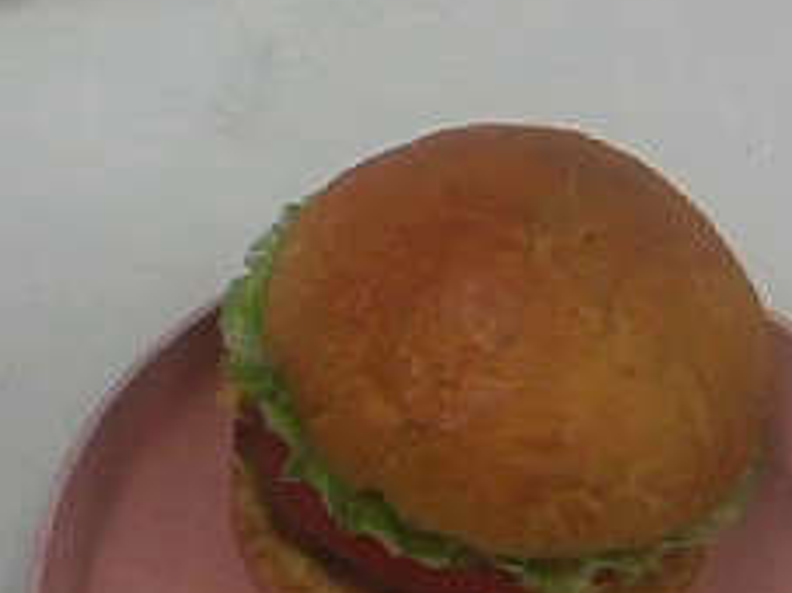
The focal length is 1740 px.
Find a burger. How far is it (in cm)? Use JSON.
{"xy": [500, 354], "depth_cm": 33.1}
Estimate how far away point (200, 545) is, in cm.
39.7
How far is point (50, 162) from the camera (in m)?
0.48
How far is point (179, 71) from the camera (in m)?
0.51
